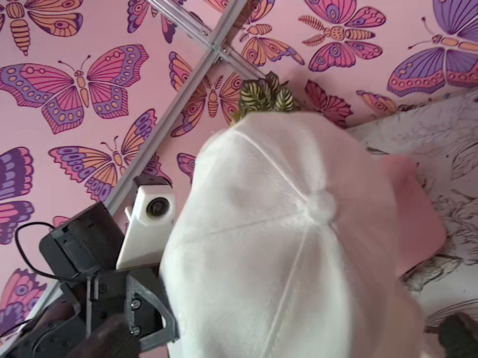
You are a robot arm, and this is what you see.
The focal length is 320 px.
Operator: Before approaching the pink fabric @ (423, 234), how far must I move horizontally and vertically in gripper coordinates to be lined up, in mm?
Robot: You'd move 182 millimetres to the right and 200 millimetres down.
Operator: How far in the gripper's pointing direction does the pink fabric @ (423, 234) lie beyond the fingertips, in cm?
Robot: The pink fabric @ (423, 234): 28.0 centimetres.
